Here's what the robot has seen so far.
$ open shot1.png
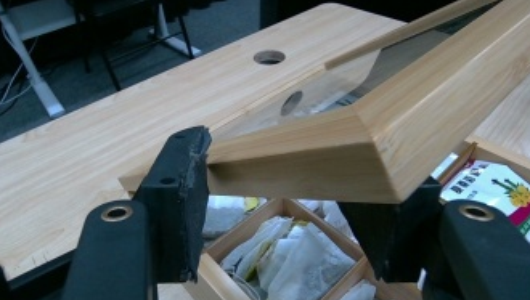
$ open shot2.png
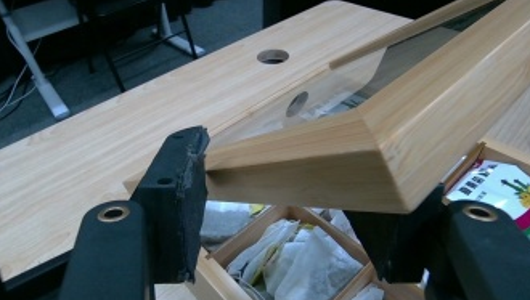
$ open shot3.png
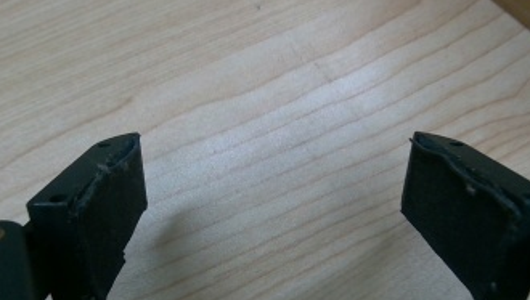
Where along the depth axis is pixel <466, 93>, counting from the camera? It's 0.4 ft away.
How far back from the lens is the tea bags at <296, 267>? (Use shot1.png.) It's about 0.7 ft away.
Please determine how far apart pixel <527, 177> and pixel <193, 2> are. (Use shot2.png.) Around 8.6 ft, point to point.
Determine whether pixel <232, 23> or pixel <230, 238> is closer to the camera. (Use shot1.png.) Pixel <230, 238> sits closer.
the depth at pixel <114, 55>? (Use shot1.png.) Maybe 6.6 ft.
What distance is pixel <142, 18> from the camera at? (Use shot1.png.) Depth: 7.3 ft.
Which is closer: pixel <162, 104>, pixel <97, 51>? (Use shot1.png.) Should be pixel <162, 104>.
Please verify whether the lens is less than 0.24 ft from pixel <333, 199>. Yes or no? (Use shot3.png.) No.
